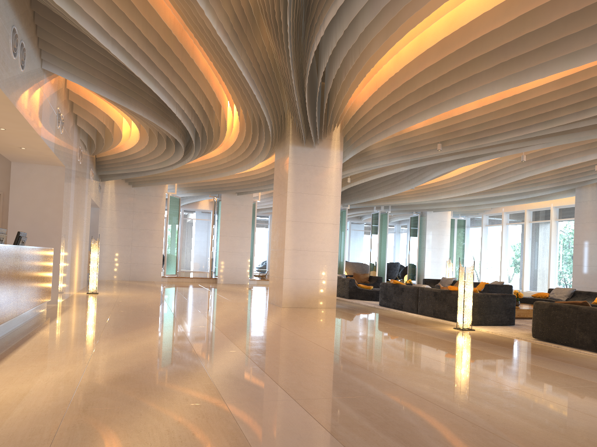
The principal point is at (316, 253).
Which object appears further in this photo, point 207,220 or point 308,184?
point 207,220

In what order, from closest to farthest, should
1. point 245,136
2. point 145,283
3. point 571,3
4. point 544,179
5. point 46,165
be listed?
1. point 571,3
2. point 46,165
3. point 245,136
4. point 544,179
5. point 145,283

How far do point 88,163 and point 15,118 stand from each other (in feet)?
26.2

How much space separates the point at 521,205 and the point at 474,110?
41.5 feet

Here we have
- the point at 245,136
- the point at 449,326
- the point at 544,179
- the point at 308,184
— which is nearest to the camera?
the point at 449,326

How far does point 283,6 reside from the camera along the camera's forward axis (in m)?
5.70

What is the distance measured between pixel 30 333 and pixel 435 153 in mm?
8531

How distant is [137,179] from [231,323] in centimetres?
1265

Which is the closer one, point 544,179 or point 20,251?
point 20,251

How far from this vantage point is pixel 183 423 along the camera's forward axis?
10.2 feet

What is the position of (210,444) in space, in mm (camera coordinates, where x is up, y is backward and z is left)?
(-1033, -2790, 570)

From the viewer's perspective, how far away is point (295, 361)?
5.19 meters

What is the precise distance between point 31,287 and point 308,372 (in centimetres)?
467

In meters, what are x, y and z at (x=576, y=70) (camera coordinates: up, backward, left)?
(2.63, -7.44, -3.75)

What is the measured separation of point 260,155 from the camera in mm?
13230

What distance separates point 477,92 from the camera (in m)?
7.60

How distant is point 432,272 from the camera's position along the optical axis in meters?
23.3

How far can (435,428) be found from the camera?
10.6 feet

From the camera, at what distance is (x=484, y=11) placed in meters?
5.83

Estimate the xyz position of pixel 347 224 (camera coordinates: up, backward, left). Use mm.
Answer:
(1698, -30303, -1838)

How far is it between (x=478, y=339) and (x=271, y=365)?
374 cm

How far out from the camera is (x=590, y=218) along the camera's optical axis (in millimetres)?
14796

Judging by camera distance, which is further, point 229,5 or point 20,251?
point 20,251
